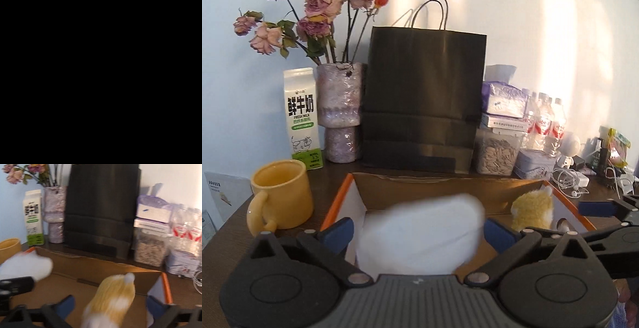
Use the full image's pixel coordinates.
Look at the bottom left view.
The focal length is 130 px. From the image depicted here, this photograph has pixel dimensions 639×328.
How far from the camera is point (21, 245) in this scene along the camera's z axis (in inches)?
20.37

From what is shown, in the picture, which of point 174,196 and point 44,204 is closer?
point 174,196

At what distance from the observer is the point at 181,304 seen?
24.3cm

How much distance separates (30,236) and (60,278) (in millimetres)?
293

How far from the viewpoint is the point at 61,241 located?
1.780 ft

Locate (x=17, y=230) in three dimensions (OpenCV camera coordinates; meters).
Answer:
(-0.587, -0.128, 0.785)

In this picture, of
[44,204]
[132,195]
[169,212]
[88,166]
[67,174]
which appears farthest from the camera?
[67,174]

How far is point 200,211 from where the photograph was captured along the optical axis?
368mm

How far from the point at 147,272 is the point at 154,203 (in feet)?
0.655

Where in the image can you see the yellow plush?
(115, 297)

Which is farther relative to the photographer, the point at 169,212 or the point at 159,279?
the point at 169,212

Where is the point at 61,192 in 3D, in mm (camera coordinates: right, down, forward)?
(-150, -205, 454)

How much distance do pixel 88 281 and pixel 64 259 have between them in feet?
0.259

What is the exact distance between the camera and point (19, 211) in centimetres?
72.1

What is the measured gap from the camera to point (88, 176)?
0.406 m

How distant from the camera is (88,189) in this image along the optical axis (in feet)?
1.376

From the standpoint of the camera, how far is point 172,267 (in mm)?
362

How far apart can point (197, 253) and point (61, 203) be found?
55.7 centimetres
